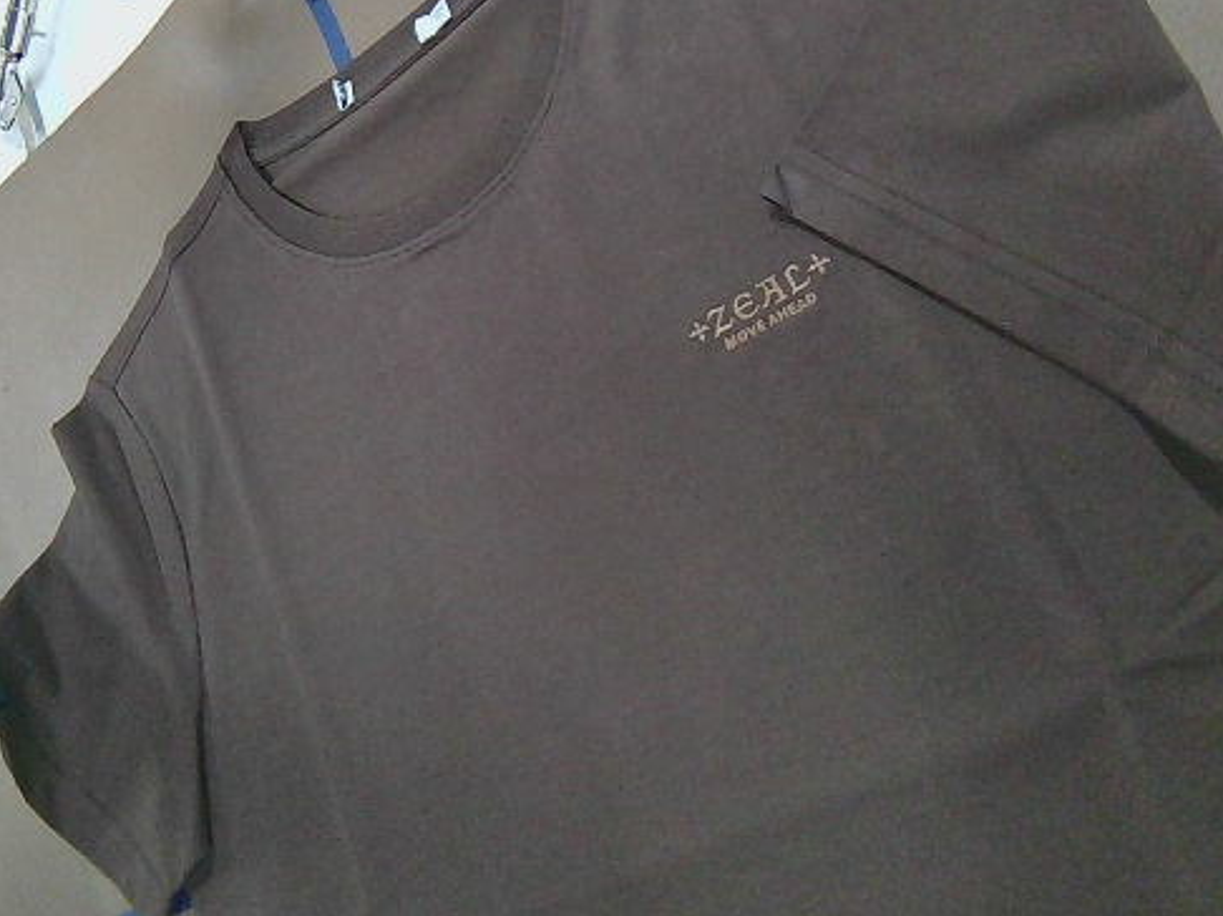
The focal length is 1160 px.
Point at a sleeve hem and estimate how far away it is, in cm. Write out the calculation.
Position in the image: (1141, 361)
Endpoints: (1012, 333), (1049, 269)
Span in the image = √((1049 - 1012)² + (333 - 269)²) = 74 px
Actual span ≈ 2.2 cm
Depth = focal length · actual span / span in the image = 1160 · 2.2 / 74 = 34.5 cm
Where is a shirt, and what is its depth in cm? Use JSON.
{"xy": [670, 456], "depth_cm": 41.5}
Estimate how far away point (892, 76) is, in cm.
38.5
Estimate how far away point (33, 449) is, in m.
0.62
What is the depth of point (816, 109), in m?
0.40
